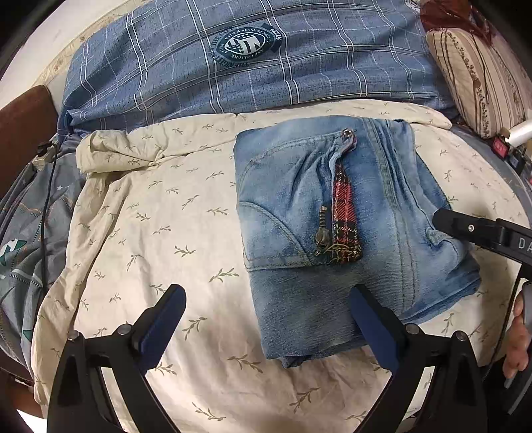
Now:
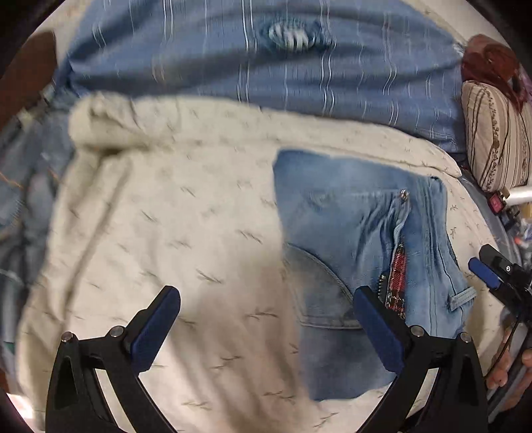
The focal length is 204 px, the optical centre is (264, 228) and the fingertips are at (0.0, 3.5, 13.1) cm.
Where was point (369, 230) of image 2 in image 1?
[306, 169]
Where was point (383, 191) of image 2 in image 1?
[323, 135]
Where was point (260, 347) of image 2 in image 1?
[223, 308]
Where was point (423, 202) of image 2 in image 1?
[377, 138]
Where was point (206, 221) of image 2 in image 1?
[184, 209]
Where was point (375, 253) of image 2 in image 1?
[311, 187]
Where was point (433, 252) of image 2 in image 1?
[399, 185]
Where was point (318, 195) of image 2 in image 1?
[258, 155]
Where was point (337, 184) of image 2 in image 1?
[277, 142]
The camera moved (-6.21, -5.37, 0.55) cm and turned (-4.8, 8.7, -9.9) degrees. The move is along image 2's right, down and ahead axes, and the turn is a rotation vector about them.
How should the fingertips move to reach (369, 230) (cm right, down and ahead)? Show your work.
In image 1: (306, 169)
Lens distortion: too large to triangulate
Estimated depth ~ 13.8 cm
Right of the camera ~ 7.8 cm
Down from the camera ~ 0.2 cm
Offset = (right, down, depth) - fingertips = (7.8, 0.2, 13.8) - (0.0, 3.5, 13.1) = (7.8, -3.3, 0.7) cm
Between the fingers? no
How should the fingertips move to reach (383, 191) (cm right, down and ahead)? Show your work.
In image 1: (323, 135)
Lens distortion: too large to triangulate
Estimated depth ~ 15.3 cm
Right of the camera ~ 10.2 cm
Down from the camera ~ -3.3 cm
Offset = (right, down, depth) - fingertips = (10.2, -3.3, 15.3) - (0.0, 3.5, 13.1) = (10.2, -6.8, 2.2) cm
Between the fingers? no
